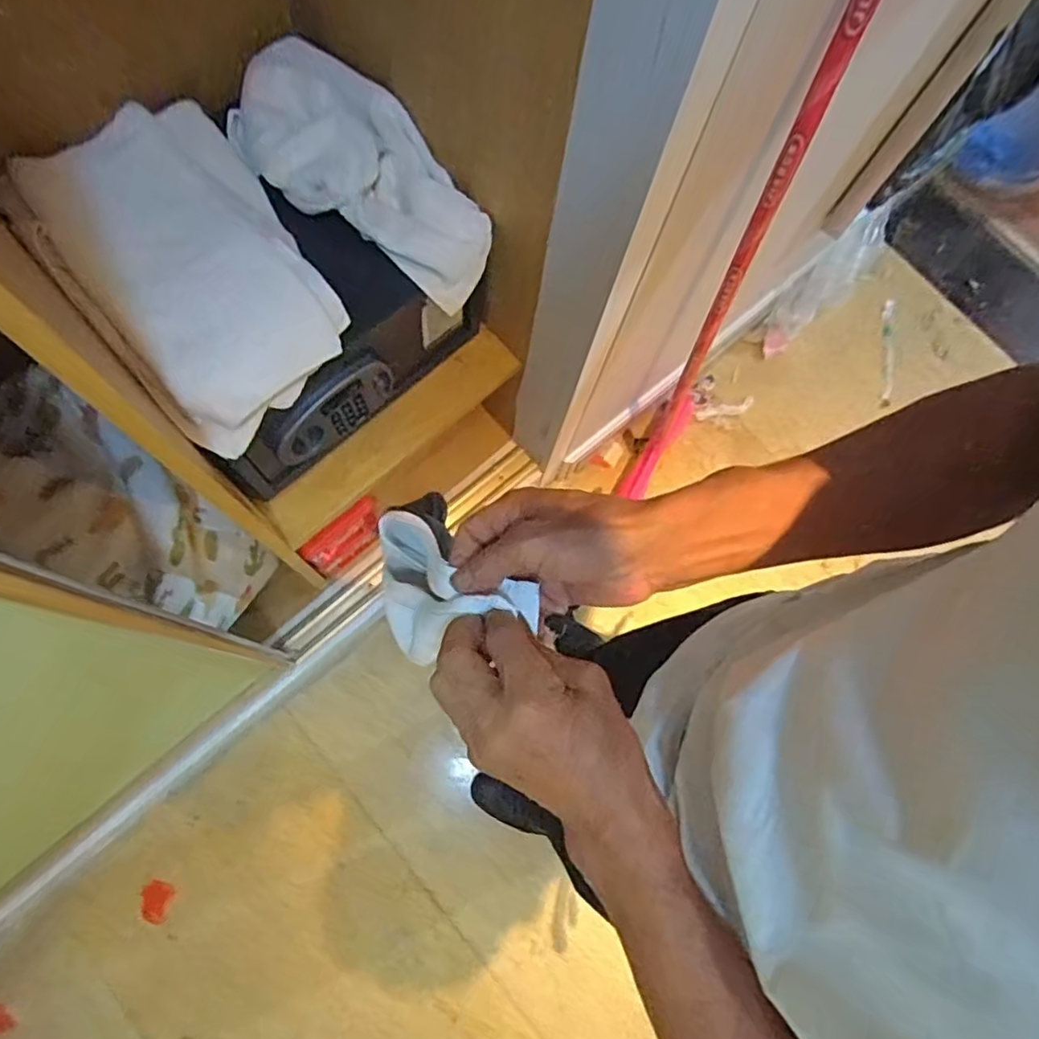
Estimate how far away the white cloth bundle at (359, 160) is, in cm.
76.8
